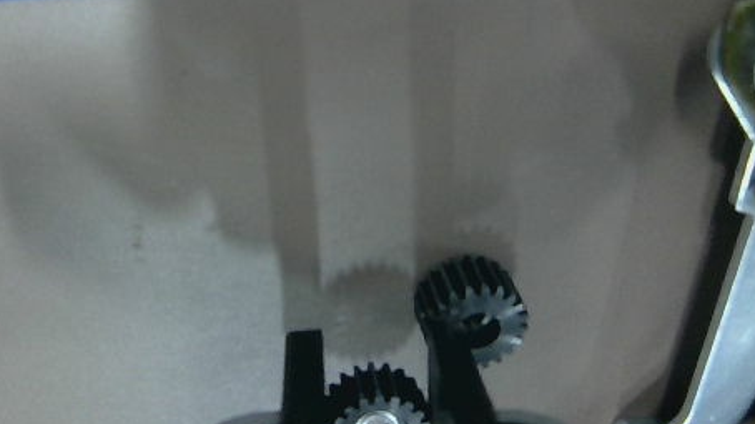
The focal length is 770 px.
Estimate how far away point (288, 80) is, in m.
0.14
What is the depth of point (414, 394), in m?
0.16
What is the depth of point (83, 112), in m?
0.13
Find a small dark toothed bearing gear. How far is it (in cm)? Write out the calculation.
Position in the image: (468, 291)
Opposite edges: (430, 271), (523, 338)
Span in the image = √((523 - 430)² + (338 - 271)²) = 115 px
Real span ≈ 2.3 cm
Distance from the camera = focal length · real span / span in the image = 770 · 2.3 / 115 = 15.4 cm
